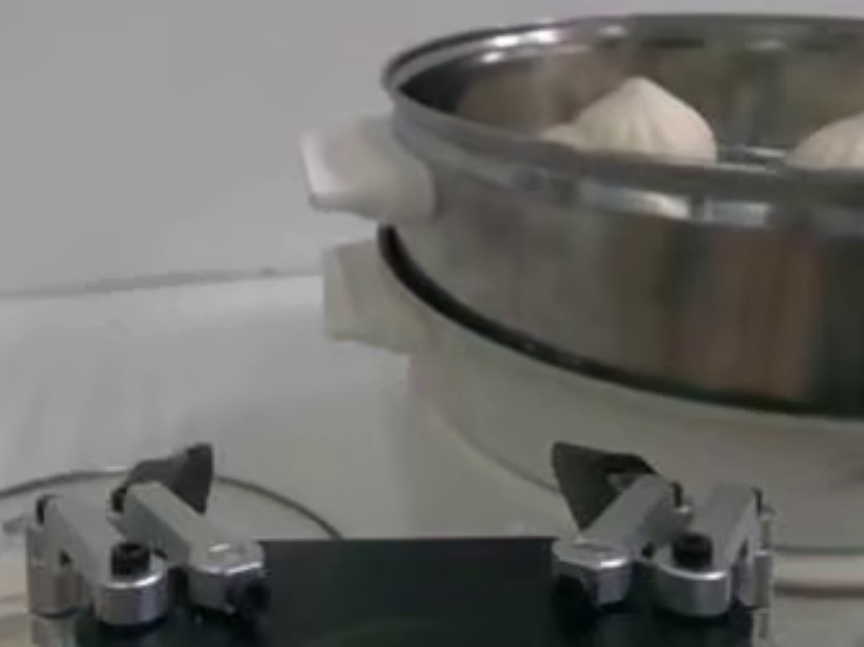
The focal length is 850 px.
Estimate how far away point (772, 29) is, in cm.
43.9
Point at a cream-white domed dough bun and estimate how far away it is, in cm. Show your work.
Pixel: (638, 119)
Edges: (585, 111), (706, 122)
Apparent size = sqrt((706 - 585)^2 + (122 - 111)^2) = 121 px
Actual size: about 5.9 cm
Distance = focal length * actual size / apparent size = 850 * 5.9 / 121 = 41.4 cm
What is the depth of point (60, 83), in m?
0.625
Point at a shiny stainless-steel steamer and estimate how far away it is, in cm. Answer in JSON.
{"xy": [754, 284], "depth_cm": 23.3}
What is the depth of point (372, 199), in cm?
30.8
